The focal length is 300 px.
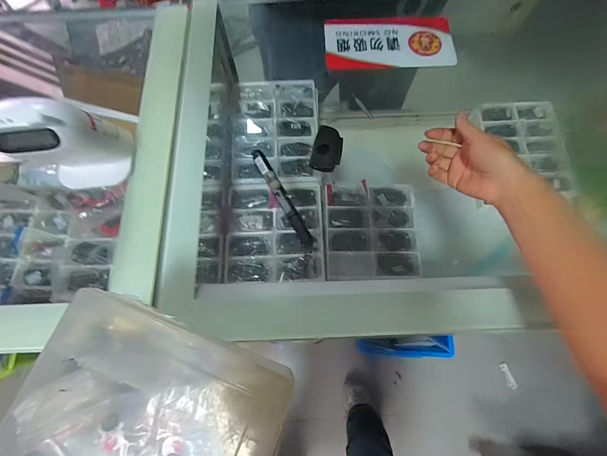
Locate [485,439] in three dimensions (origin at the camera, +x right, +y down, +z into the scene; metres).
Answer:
(0.650, 0.752, 1.075)

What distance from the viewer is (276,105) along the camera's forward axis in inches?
24.31

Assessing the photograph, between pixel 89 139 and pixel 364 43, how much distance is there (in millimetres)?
405

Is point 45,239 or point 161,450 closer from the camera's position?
point 161,450

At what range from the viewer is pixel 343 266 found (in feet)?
1.784

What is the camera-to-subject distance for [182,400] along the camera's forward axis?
0.204m

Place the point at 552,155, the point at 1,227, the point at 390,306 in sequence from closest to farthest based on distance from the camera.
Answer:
the point at 390,306 < the point at 1,227 < the point at 552,155

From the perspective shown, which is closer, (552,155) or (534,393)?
(552,155)

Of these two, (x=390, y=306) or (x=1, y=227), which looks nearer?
(x=390, y=306)

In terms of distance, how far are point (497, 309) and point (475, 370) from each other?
994mm

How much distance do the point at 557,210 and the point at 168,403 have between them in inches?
14.22

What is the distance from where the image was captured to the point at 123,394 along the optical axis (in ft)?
0.684

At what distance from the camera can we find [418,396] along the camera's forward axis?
1.125 m

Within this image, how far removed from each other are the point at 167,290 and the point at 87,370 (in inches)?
5.82

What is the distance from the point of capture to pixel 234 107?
2.089 ft

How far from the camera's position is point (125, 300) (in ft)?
0.761

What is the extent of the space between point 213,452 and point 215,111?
22.87 inches

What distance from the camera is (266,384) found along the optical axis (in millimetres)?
207

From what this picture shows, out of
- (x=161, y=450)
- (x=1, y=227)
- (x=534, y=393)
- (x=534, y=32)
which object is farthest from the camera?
(x=534, y=393)

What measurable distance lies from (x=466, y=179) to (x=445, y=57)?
0.221 meters

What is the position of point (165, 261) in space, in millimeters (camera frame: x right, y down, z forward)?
(-168, 41, 368)

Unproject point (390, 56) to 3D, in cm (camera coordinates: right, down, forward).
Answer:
(13.2, -26.2, 46.1)

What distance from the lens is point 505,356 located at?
110.8cm
